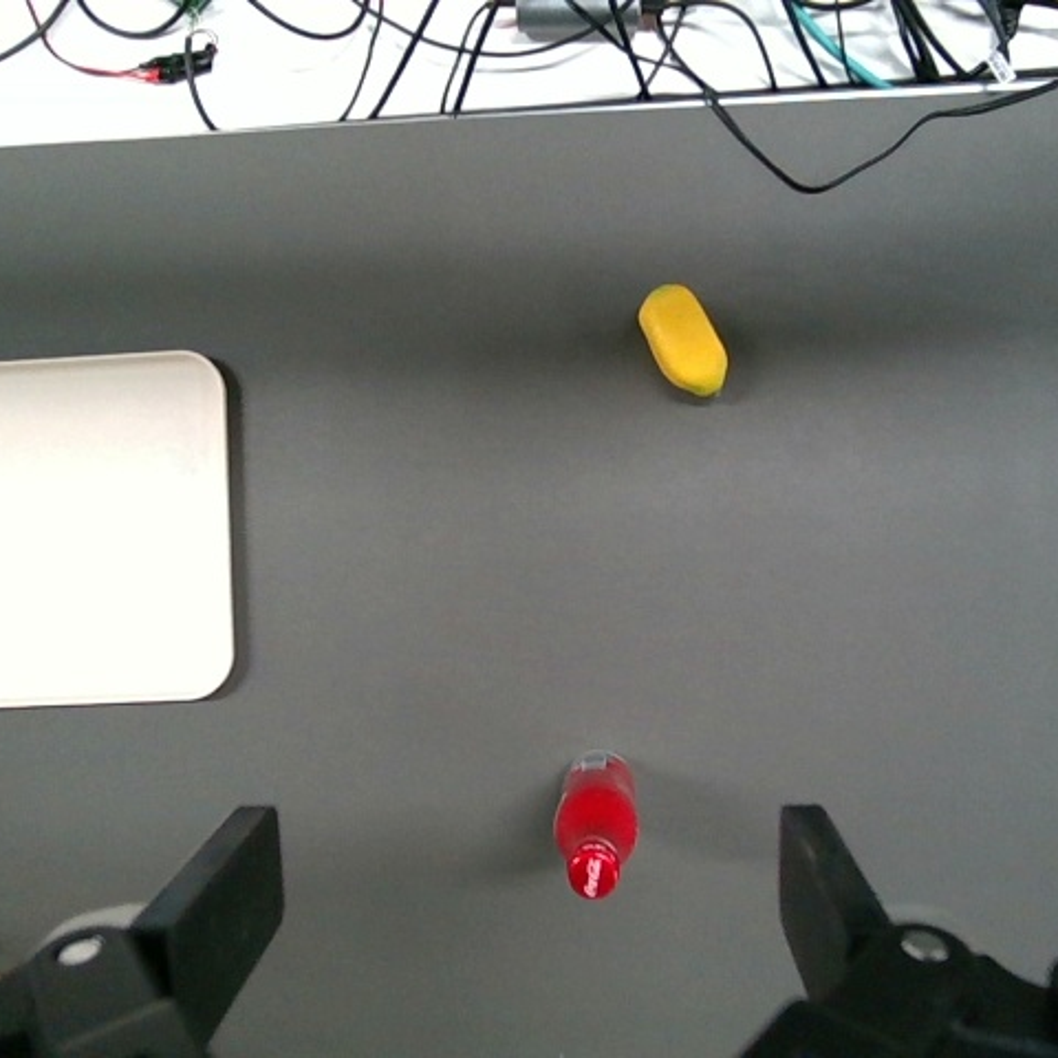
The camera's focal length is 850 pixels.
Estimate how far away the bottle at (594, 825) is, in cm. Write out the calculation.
Physical size: about 5.3 cm
Opposite edges: (554, 825), (638, 825)
Size in pixels = 638 - 554 = 84 px
Distance from the camera = focal length * physical size / size in pixels = 850 * 5.3 / 84 = 53.6 cm
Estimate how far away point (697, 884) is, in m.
0.631
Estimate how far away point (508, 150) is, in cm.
66.0
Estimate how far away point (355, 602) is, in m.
0.645
